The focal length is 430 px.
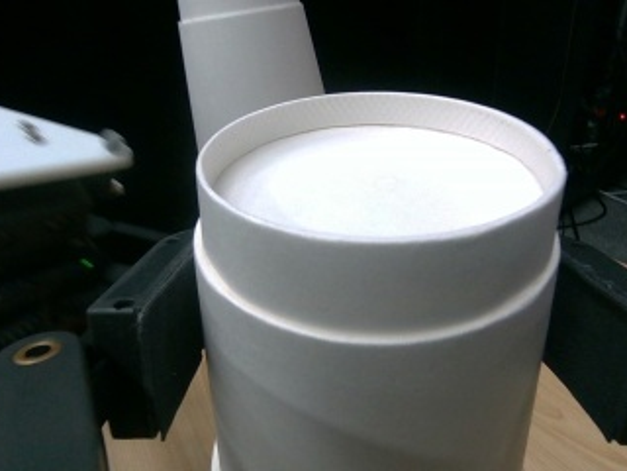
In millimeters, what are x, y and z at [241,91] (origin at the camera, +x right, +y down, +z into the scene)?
(-34, -69, 204)

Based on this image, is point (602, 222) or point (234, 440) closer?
point (234, 440)

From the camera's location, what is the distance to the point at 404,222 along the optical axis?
6.9 centimetres

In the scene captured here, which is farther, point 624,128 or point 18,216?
point 624,128

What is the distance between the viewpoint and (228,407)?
0.076 meters

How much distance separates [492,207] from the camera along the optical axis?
70mm

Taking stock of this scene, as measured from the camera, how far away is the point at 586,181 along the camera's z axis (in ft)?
5.662

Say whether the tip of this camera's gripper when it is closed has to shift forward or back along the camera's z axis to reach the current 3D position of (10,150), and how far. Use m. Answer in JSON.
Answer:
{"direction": "forward", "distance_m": 0.029}

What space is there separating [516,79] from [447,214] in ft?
5.047

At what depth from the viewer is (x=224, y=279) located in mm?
67

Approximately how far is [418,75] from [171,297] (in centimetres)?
158.7

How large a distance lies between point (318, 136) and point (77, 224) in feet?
0.401

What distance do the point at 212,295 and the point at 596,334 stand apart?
6.7cm

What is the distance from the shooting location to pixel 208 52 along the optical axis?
0.661 feet

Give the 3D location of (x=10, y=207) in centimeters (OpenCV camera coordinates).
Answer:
(-10.3, -1.0, 14.7)

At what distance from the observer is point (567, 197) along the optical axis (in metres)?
1.696

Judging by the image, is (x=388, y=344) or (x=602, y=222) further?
(x=602, y=222)

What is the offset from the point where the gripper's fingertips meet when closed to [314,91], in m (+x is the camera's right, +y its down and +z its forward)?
(-0.011, -0.080, 0.105)

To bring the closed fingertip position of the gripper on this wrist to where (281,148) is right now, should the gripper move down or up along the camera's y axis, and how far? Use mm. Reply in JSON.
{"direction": "up", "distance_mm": 25}

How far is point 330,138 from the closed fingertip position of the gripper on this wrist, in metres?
0.034

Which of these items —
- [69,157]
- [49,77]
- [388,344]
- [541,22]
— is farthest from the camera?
[541,22]

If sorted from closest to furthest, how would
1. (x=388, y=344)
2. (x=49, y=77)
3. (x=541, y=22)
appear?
(x=388, y=344) < (x=49, y=77) < (x=541, y=22)

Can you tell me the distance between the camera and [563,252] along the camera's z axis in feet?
0.268

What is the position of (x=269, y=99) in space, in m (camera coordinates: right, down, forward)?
(-0.021, -0.066, 0.206)

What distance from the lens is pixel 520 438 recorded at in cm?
7.9

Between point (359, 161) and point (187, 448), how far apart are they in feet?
1.165
